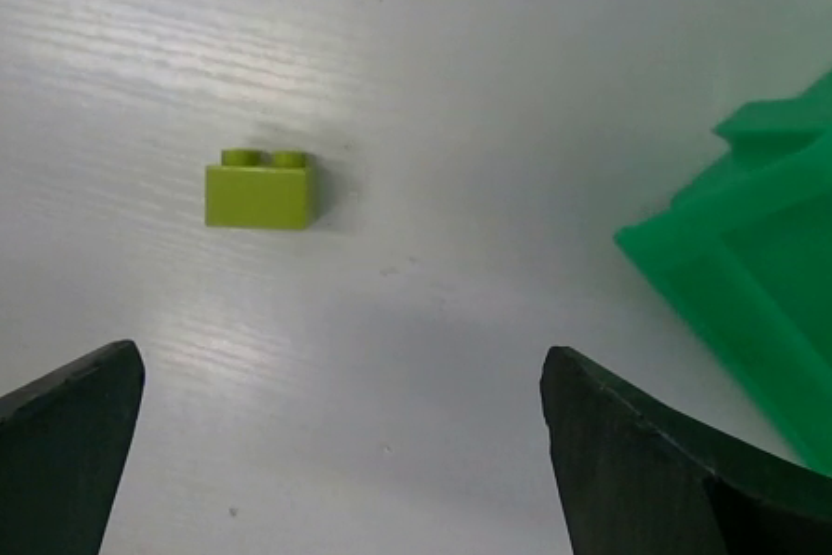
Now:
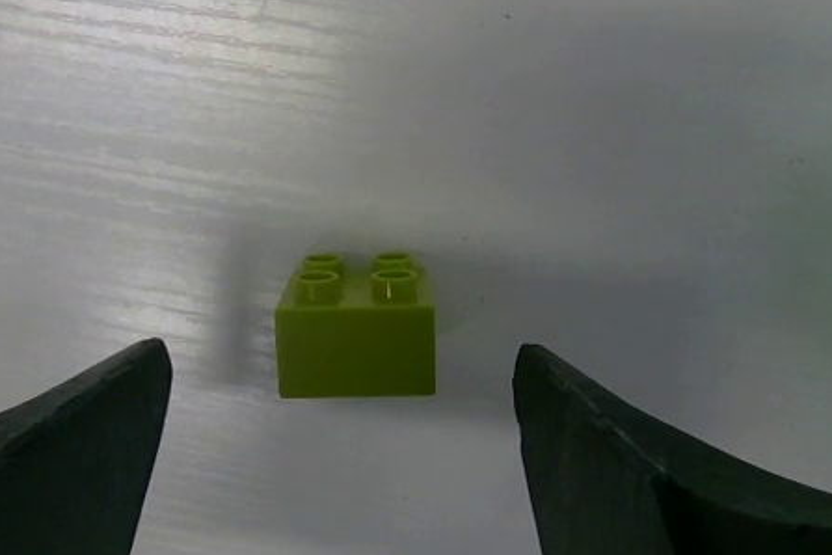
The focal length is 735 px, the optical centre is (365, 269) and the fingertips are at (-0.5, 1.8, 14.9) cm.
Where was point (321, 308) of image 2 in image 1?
[237, 166]
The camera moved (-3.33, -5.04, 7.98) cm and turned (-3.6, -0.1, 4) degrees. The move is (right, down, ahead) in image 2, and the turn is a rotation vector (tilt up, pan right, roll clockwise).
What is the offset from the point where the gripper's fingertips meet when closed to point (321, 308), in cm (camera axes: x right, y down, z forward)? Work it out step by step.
Match in image 1: (237, 166)
Lens distortion: small
Corrected for the turn = (237, 166) rotated by (3.6, 0.1, -4) degrees = (228, 128)
Shift in y = 128 - 308 = -180 px
Pixels from centre = 128 - 269 = -141 px
Depth = (focal length * move down - pixels from centre * move ahead) / shift = (735 * (-5.04) - (-141) * 7.98) / (-180) = (-3704.4 - (-1125.18)) / (-180) = -2579.22 / (-180) = 14.3 cm
Right of the camera = (x - centre x) * depth / focal length = (321 - 365) * 14.3 / 735 = -0.9 cm
Down from the camera = (y - centre y) * depth / focal length = (308 - 269) * 14.3 / 735 = 0.8 cm
From the fingertips = (right, down, depth) - fingertips = (-0.9, 0.8, 14.3) - (-0.5, 1.8, 14.9) = (-0.4, -1.0, -0.6) cm
Would closing now pinch that exact spot? maybe
